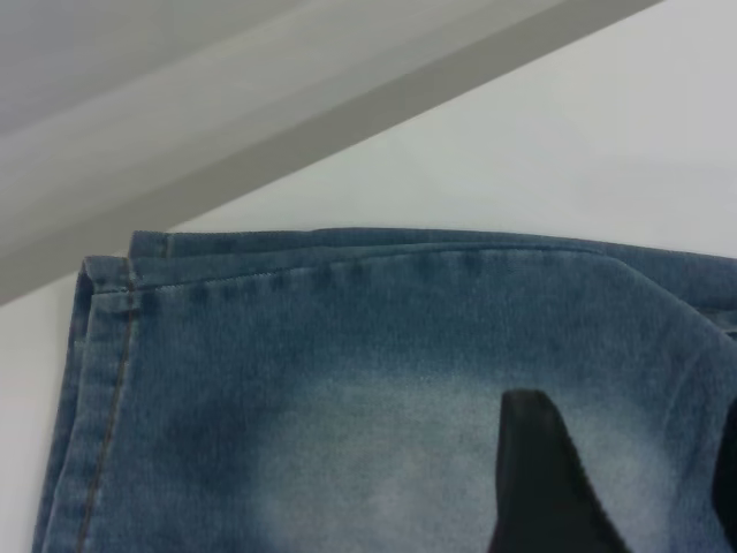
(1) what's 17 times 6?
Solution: 102
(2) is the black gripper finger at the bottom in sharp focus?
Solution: no, it looks blurry compared with the fabric behind it.
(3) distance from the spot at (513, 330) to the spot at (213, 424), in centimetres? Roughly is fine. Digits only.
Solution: 14
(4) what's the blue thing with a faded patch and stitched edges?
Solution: a piece of denim clothing, probably jeans
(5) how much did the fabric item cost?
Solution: can't tell from the photo
